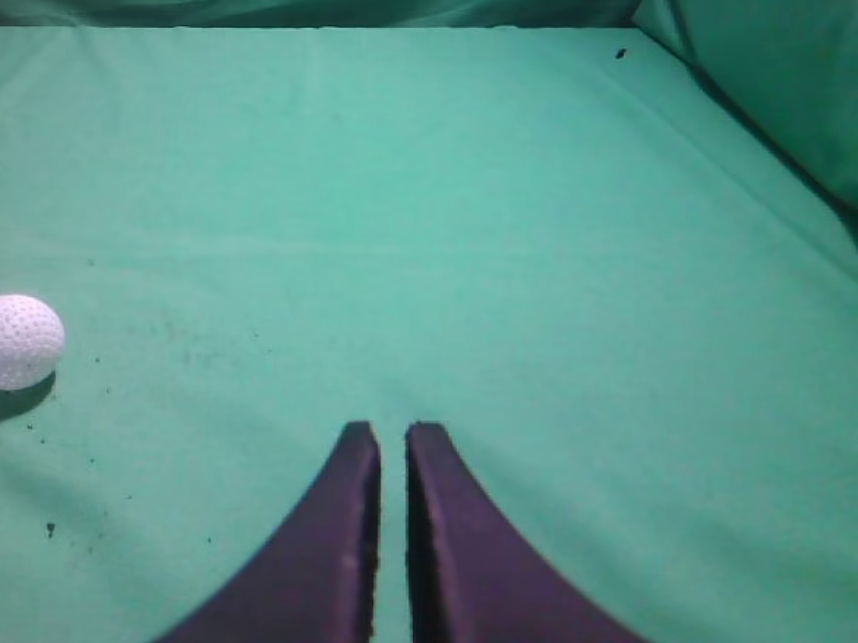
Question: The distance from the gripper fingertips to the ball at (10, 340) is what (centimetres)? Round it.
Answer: 23 centimetres

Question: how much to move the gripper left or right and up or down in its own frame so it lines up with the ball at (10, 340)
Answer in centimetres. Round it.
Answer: left by 15 centimetres and down by 7 centimetres

